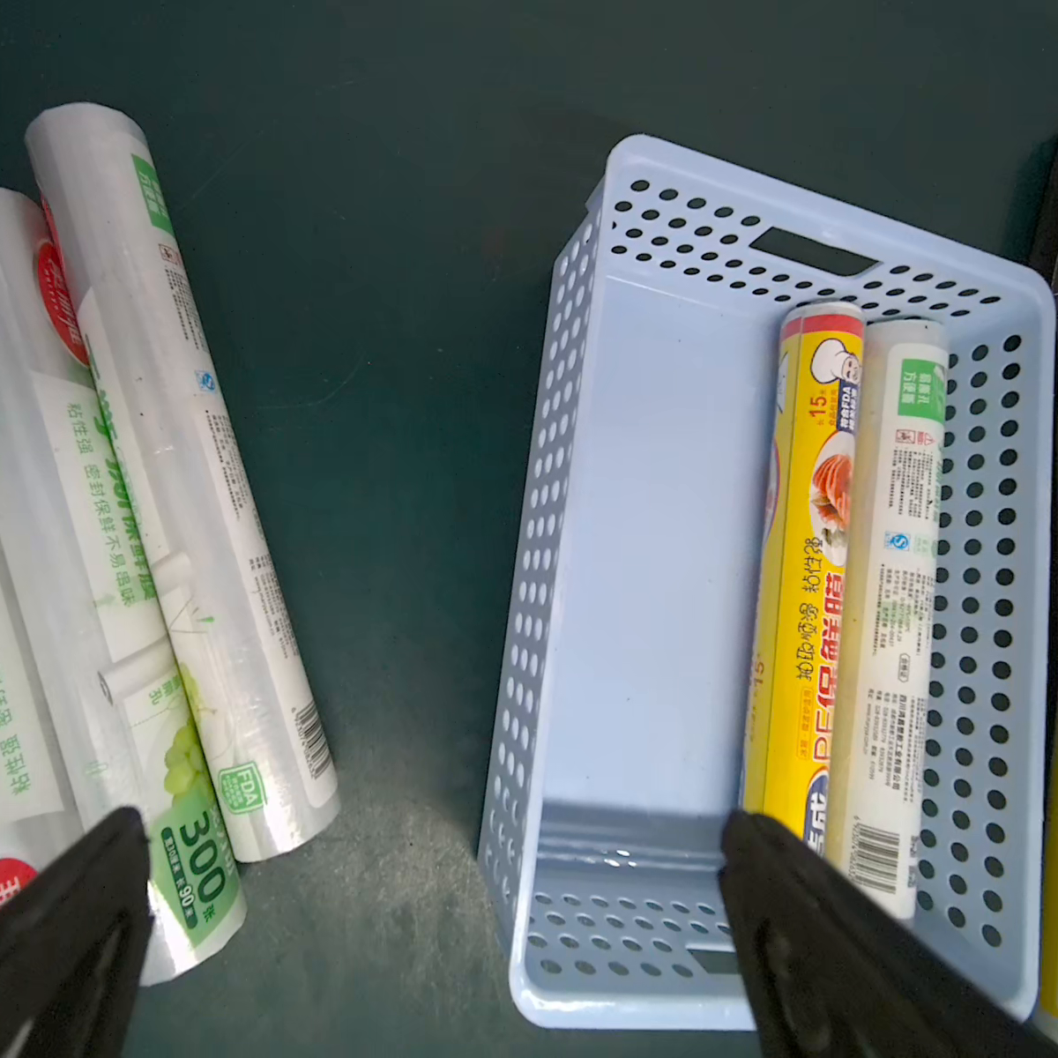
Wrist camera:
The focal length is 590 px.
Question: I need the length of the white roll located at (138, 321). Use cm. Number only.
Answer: 29.7

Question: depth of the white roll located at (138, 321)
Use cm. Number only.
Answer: 24.0

